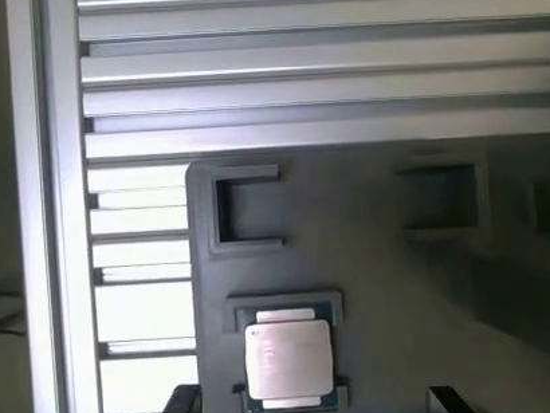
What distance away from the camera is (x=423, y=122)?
276mm

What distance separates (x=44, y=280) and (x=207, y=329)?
0.088 m

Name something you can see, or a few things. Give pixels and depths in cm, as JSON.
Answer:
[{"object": "cpu", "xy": [289, 362], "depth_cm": 25.0}, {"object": "grey fixture plate", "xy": [409, 309], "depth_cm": 26.7}]

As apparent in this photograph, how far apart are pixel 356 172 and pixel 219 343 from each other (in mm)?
111

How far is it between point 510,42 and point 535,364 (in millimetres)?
168

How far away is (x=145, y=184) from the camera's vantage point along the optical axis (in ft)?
0.901

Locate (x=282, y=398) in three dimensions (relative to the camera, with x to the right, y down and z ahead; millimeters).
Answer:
(4, 93, 252)

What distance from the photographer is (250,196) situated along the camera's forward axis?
0.269 metres

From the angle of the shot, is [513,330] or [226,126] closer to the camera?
[513,330]

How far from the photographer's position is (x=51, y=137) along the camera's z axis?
0.278 metres

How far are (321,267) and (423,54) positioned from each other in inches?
4.83

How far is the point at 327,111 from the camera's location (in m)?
0.277

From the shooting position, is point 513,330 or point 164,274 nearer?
point 513,330

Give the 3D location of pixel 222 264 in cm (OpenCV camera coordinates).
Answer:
(-2.7, 3.0, 26.6)

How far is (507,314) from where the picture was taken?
22.5cm

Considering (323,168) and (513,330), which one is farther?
(323,168)

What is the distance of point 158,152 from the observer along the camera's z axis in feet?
0.902

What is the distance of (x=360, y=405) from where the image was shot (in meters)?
0.266
